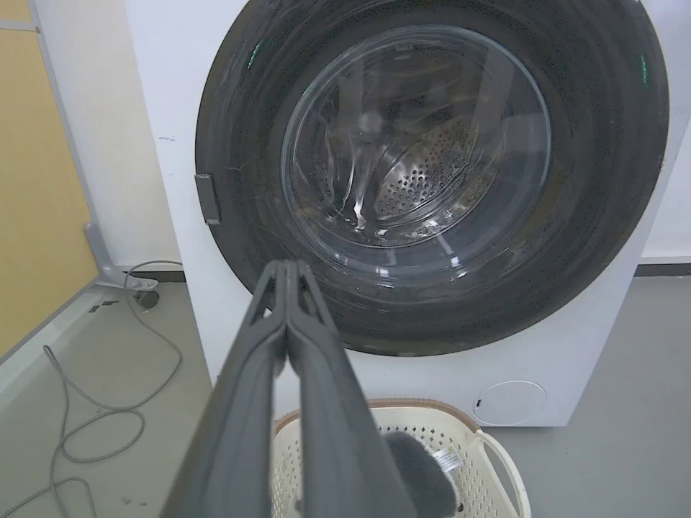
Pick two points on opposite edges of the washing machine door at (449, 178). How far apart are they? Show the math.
True size ~ 49.0 cm
Endpoints: (195, 178), (657, 178)
Apparent size = 657 - 195 = 462 px
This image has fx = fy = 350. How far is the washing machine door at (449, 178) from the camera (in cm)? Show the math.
Distance = focal length * true size / apparent size = 350 * 49.0 / 462 = 37.1 cm
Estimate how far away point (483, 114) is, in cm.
40.5
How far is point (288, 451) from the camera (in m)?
0.514
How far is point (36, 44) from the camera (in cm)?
84.4
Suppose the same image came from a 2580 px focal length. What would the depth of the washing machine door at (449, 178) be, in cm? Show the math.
Distance = focal length * true size / apparent size = 2580 * 49.0 / 462 = 273.6 cm
